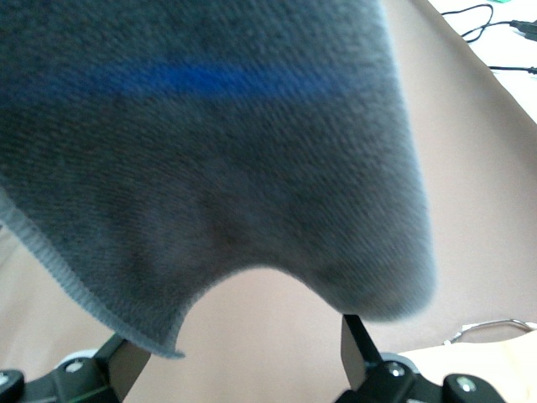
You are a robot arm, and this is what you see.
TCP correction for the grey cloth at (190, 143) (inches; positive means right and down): -0.8, -3.4
